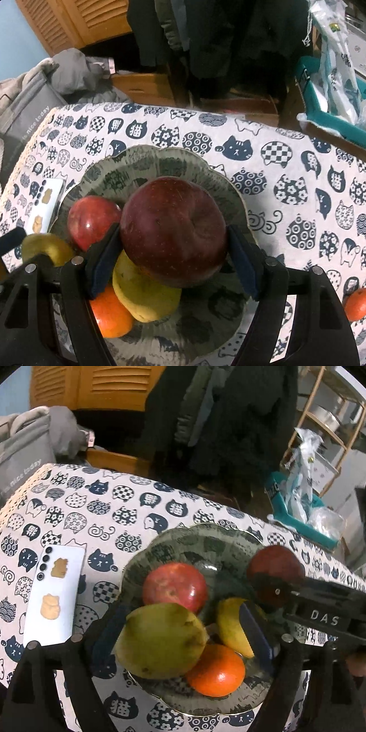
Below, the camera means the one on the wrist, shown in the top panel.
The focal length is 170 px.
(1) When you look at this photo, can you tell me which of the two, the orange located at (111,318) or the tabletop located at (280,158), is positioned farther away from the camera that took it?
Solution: the tabletop
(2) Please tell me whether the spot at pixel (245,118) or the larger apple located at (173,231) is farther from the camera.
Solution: My answer is the spot at pixel (245,118).
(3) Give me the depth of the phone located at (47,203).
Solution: About 9.6 inches.
